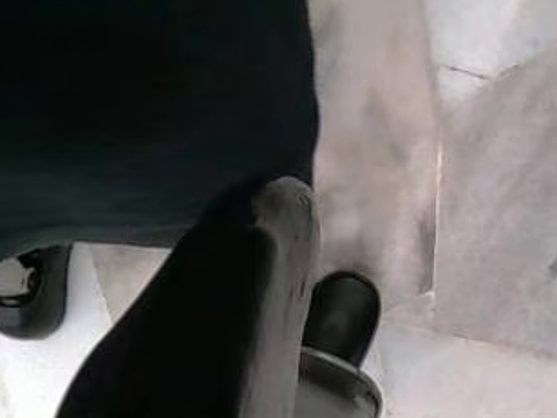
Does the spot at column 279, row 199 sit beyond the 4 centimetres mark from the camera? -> yes
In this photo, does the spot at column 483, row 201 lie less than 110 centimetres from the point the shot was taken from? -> yes
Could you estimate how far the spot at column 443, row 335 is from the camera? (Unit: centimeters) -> 64.9 centimetres
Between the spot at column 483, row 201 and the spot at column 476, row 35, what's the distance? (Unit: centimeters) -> 14.9 centimetres
